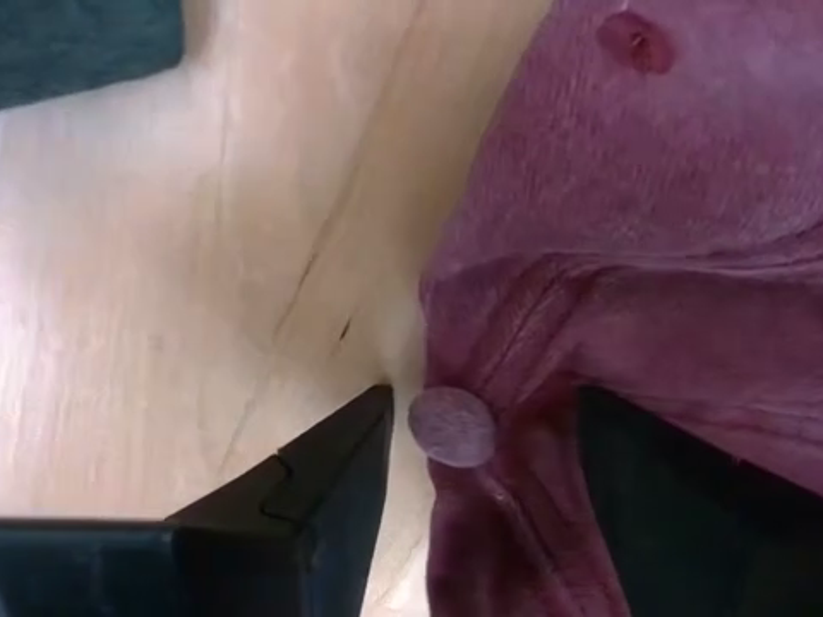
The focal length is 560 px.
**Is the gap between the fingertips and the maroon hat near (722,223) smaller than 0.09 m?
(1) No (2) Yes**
2

